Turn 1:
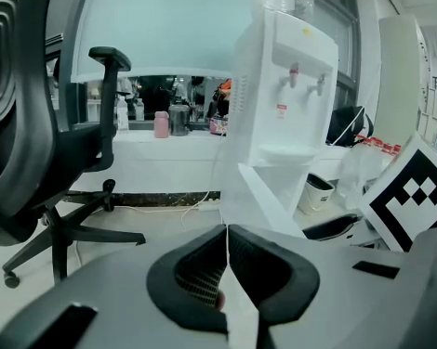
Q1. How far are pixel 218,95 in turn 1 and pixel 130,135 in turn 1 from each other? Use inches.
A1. Roughly 24.5 inches.

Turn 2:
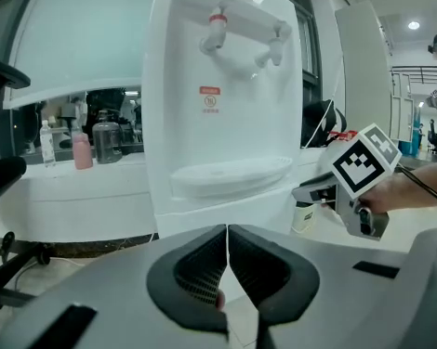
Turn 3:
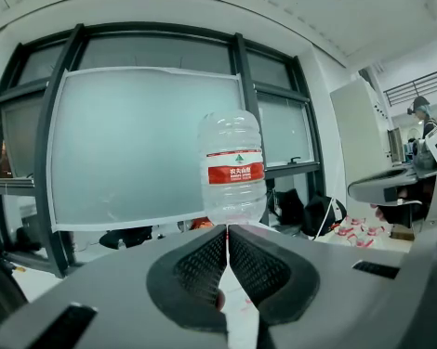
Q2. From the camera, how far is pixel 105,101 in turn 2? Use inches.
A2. Roughly 24.2 inches.

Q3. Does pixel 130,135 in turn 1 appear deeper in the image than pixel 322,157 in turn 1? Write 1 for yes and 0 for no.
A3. 0

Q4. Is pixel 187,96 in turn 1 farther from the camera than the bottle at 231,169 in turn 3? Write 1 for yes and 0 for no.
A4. 1

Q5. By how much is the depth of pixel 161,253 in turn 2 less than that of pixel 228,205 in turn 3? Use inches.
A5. 14.5 inches.

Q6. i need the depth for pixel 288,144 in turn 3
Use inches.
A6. Roughly 52.1 inches.

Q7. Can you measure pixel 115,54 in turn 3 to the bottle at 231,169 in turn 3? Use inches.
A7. Roughly 55.9 inches.

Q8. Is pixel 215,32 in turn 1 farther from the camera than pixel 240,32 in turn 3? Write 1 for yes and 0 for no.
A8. 0

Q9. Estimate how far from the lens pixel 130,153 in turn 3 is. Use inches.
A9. Roughly 33.8 inches.

